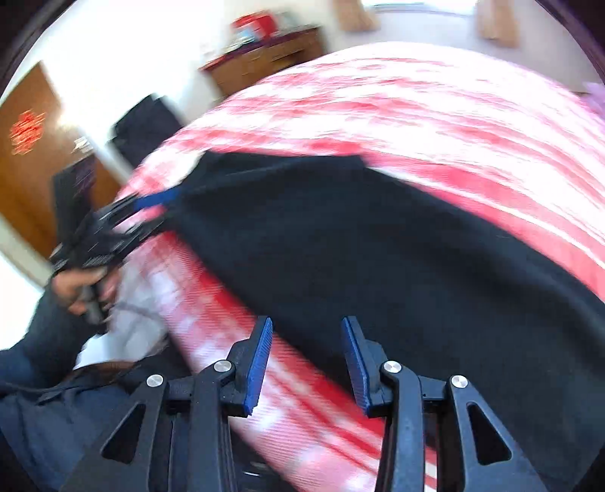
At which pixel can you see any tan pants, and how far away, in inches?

I can't find the tan pants in this picture.

Any pants in view?

yep

how far between the surface at (325, 249) and the surface at (468, 218)
Report lengths in inches.

4.9 inches

From where this photo was taken, how far away is the surface at (327, 310)? Report lengths in inches.

6.2 inches

